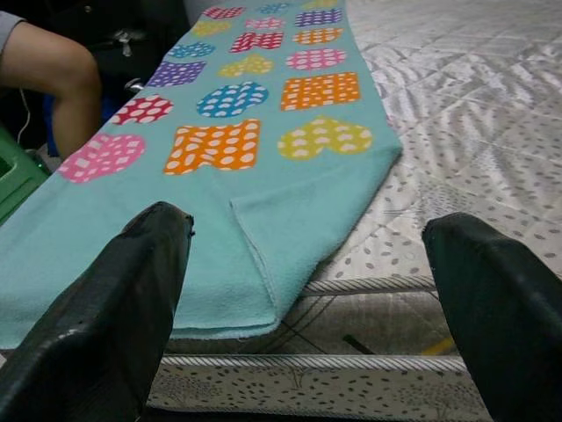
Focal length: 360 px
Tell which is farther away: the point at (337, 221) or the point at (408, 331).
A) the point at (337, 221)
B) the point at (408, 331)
A
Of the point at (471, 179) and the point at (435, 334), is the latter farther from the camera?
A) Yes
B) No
B
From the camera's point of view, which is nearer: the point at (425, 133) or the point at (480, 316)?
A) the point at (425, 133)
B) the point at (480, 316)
B
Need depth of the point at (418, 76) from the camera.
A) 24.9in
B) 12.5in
A
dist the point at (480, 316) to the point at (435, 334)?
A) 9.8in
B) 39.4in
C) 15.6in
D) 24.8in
A
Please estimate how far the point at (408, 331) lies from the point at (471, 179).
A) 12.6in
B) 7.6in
B
